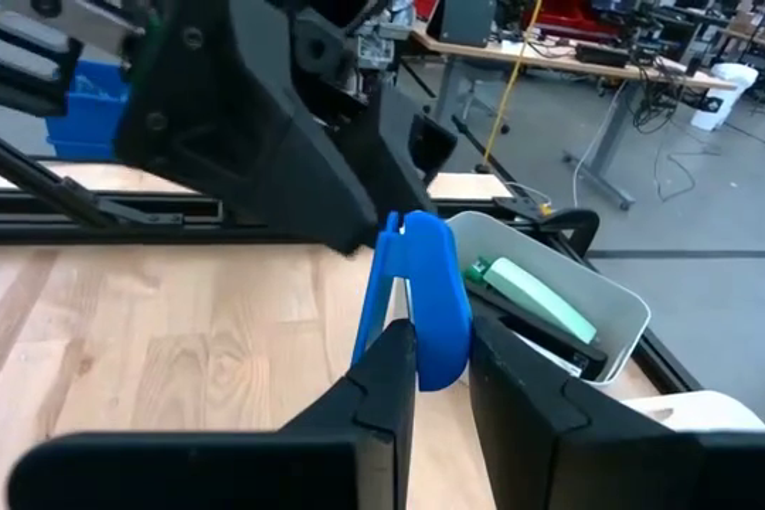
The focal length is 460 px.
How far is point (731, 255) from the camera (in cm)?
266.3
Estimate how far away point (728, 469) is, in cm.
3.4
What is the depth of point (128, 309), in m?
0.393
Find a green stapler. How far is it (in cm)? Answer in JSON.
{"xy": [534, 299], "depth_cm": 41.5}
